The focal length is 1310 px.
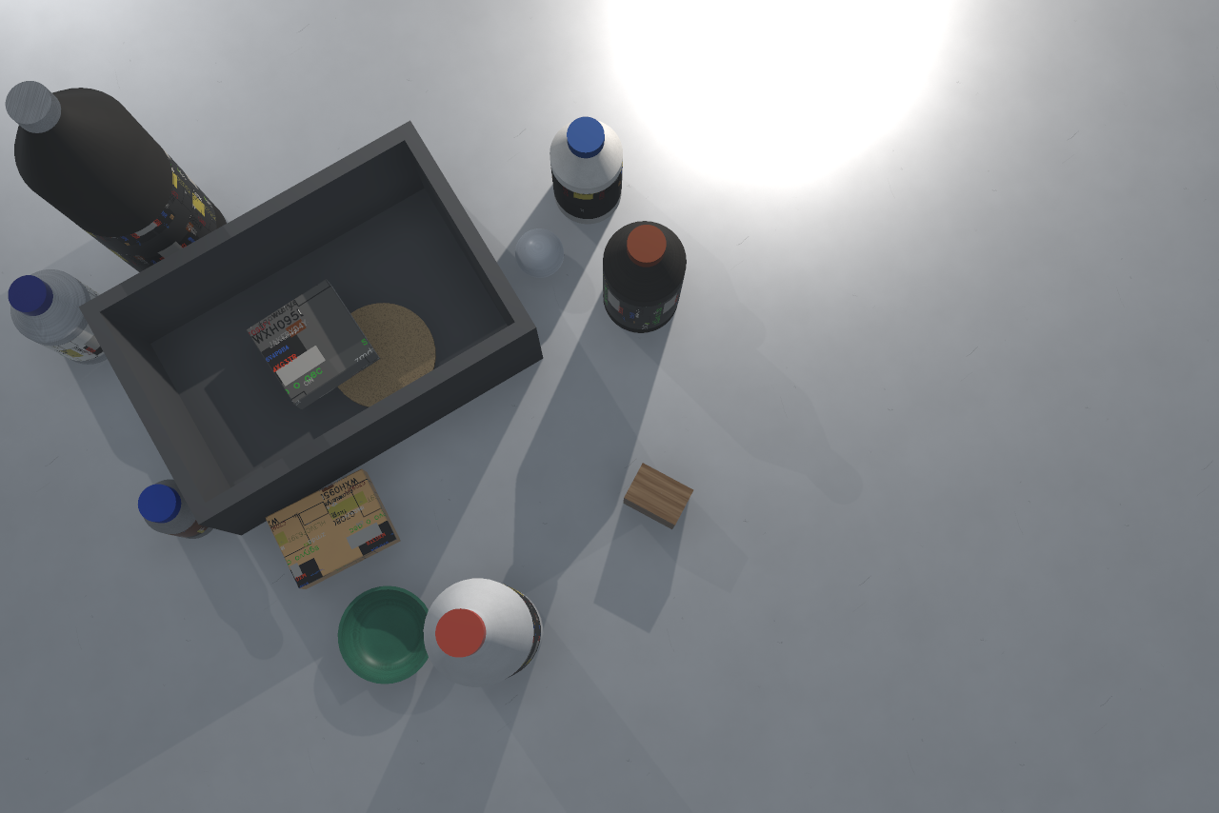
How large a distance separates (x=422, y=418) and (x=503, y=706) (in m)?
0.251

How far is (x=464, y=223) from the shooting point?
104.4 centimetres

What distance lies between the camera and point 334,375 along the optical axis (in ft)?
3.634

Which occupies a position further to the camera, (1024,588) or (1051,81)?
(1051,81)

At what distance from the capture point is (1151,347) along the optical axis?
115.2 centimetres

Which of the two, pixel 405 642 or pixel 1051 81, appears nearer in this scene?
pixel 405 642

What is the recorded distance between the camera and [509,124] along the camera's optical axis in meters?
1.184

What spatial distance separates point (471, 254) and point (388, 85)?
228mm

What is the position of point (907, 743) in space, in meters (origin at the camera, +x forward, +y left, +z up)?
(1.095, -0.248, -0.282)

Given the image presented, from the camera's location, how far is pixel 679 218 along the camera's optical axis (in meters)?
1.170

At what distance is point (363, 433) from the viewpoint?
1031 millimetres

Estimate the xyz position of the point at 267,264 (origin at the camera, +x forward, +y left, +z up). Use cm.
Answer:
(113.0, 29.5, 12.3)

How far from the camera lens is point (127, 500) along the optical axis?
112.6 centimetres

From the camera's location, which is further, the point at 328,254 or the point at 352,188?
the point at 328,254

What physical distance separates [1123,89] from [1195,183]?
10.7cm

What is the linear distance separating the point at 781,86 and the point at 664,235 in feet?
0.900

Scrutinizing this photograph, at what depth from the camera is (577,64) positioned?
1194mm

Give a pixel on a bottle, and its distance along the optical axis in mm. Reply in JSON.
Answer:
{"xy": [643, 276], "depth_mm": 1022}
